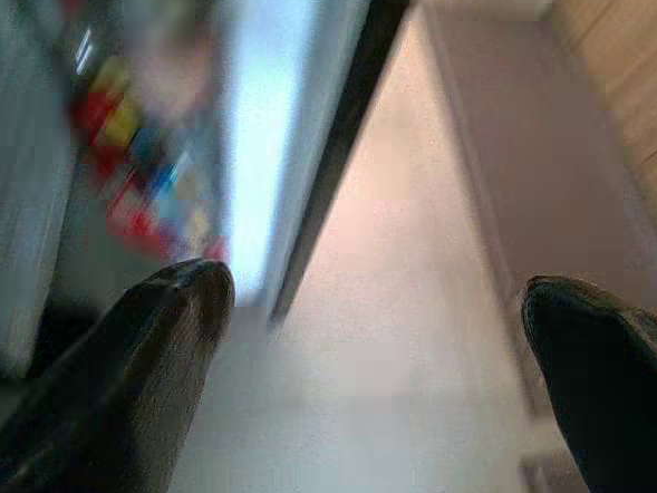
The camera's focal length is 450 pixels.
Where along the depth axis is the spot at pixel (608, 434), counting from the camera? approximately 73 millimeters
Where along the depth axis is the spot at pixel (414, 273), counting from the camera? approximately 860 millimeters
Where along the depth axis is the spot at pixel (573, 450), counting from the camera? approximately 81 millimeters
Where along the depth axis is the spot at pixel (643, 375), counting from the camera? approximately 64 millimeters
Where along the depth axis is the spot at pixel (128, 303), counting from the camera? approximately 72 millimeters
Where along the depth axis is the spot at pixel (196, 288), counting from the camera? approximately 82 millimeters
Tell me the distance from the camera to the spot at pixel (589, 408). approximately 76 millimeters
